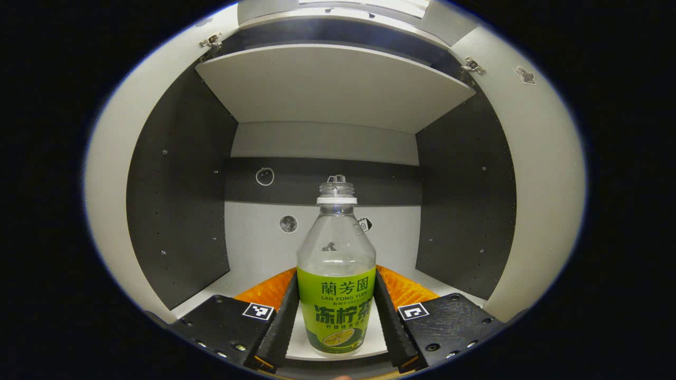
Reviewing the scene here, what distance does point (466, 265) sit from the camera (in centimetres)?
20.8

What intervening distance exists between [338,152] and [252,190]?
20.2 centimetres

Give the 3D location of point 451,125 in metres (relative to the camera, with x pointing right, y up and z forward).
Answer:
(0.235, 0.154, 0.262)

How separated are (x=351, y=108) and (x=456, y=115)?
219mm

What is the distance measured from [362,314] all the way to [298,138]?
35.4 centimetres

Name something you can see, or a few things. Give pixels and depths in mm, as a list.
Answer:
- bottle (336,274): 90 mm

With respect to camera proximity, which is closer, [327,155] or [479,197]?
[479,197]

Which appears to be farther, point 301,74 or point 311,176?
point 311,176

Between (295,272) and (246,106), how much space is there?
0.349m

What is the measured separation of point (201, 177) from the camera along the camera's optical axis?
21.7 centimetres

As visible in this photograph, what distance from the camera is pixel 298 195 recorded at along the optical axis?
0.328 m

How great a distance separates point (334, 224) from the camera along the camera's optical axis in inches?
4.37

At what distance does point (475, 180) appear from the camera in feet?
0.706

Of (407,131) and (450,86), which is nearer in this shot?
(450,86)

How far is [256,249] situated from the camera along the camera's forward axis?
0.998ft

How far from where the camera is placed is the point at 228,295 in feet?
0.697

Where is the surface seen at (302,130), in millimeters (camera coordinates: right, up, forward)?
(-76, 155, 343)

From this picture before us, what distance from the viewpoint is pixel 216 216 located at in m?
0.268
